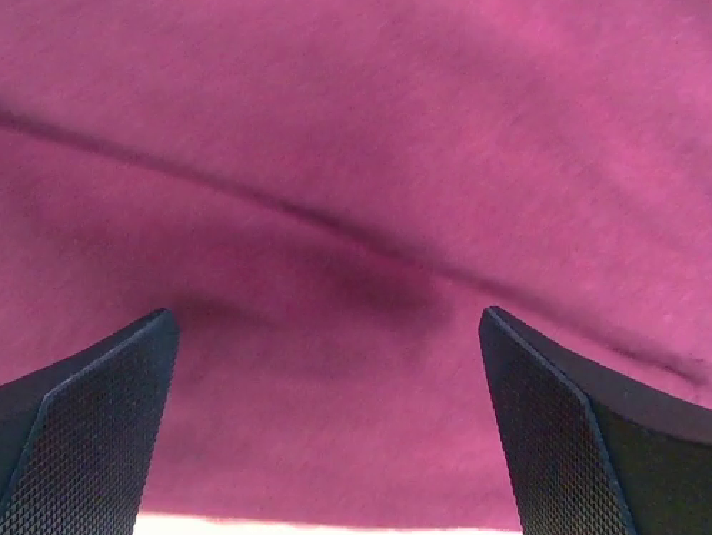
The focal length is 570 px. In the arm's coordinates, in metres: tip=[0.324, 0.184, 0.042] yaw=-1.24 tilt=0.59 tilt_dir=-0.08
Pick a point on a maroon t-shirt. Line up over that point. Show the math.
Maroon t-shirt: at (325, 129)
Where the gripper would land: (313, 298)
Offset right in the image ≈ 0.005 m
Offset up in the image ≈ 0.048 m
Image right, in the arm's axes = (cos(yaw), sin(yaw)) = (cos(-1.24), sin(-1.24)) = (0.325, -0.946)
Image up, in the arm's axes = (-sin(yaw), cos(yaw)) = (0.946, 0.325)
Move = offset right * image right + offset up * image up = 0.005 * (0.325, -0.946) + 0.048 * (0.946, 0.325) = (0.047, 0.011) m
New position = tip + move = (0.324, 0.184) + (0.047, 0.011) = (0.371, 0.195) m
Distance to move = sqrt(0.047^2 + 0.011^2) = 0.048 m
Lined up already (within 0.02 m)? 0.048 >= 0.02, so no
